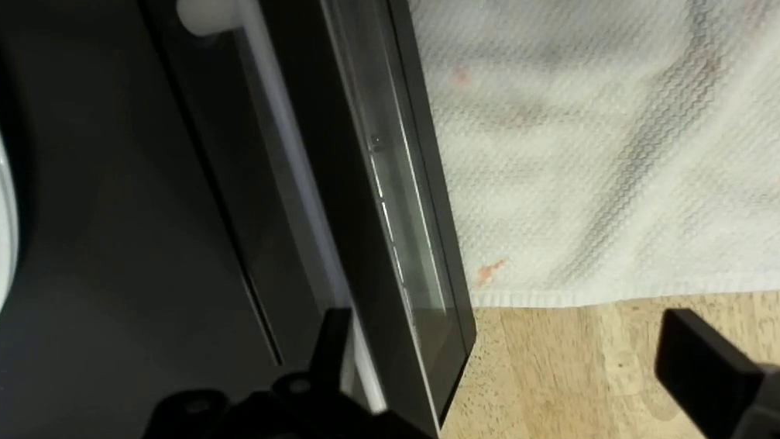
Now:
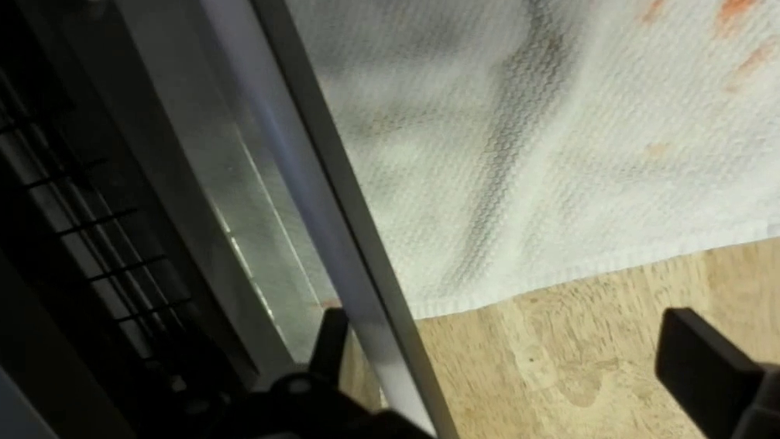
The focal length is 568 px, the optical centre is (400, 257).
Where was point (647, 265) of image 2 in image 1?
[757, 293]
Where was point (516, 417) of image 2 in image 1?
[593, 418]
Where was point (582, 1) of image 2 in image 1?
[746, 26]
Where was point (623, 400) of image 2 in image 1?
hidden
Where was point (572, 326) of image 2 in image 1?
hidden
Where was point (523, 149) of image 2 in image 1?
[656, 161]
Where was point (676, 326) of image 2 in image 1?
on the gripper
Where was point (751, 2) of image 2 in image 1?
out of view
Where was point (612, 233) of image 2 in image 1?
[728, 255]
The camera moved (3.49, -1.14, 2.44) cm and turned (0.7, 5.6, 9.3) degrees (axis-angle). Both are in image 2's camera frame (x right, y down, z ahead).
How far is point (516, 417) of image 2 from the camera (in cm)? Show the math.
In image 1: (593, 418)
Lens distortion: small
Corrected for the turn = (593, 418) rotated by (-0.7, -5.6, -9.3) degrees = (557, 393)
Parallax in x = 557 - 516 = 41 px
Pixels from centre = 557 - 400 = 157 px
Depth = (focal length · move right - pixels from centre · move ahead) / parallax = (568 · 3.49 - 157 · 2.44) / 41 = (1982.32 - 383.08) / 41 = 1599.24 / 41 = 39.0 cm
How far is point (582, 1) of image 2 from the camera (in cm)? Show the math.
In image 1: (746, 26)
Lens distortion: small
Corrected for the turn = (746, 26) rotated by (-0.7, -5.6, -9.3) degrees = (634, -1)
Parallax in x = 634 - 582 = 52 px
Pixels from centre = 634 - 400 = 234 px
Depth = (focal length · move right - pixels from centre · move ahead) / parallax = (568 · 3.49 - 234 · 2.44) / 52 = (1982.32 - 570.96) / 52 = 1411.36 / 52 = 27.1 cm
